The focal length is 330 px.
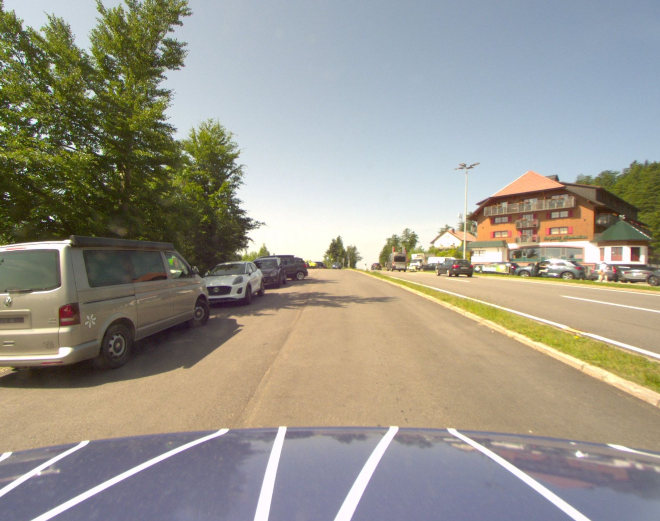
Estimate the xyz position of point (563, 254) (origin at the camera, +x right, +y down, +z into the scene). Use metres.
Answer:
(39.81, -0.93, 64.50)

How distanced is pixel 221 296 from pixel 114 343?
18.7 feet

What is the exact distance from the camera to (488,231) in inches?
2892

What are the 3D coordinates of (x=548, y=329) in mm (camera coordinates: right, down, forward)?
(4477, 1451, 7705)

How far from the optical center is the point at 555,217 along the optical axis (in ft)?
214

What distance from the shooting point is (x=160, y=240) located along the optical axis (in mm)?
12540

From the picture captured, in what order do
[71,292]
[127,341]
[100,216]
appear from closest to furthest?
[71,292] → [127,341] → [100,216]

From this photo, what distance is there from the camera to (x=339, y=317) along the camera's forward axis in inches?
358

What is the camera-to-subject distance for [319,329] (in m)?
7.60

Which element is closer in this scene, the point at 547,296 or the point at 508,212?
the point at 547,296

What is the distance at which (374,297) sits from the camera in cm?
1340

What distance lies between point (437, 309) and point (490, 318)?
225 cm

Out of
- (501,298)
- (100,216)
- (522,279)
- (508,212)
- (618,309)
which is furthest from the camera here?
(508,212)

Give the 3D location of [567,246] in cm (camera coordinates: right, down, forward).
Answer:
(4012, -231, 6401)

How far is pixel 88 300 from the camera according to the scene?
409 cm

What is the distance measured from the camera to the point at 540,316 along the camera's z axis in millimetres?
9275

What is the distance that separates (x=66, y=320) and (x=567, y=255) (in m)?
74.5

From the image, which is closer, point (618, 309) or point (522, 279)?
point (618, 309)

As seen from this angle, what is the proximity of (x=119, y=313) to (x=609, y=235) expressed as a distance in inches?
2812

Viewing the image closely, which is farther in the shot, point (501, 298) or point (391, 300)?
point (501, 298)

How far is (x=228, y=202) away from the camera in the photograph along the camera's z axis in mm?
17973

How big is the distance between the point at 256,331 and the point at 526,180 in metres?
73.4

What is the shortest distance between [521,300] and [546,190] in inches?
2519
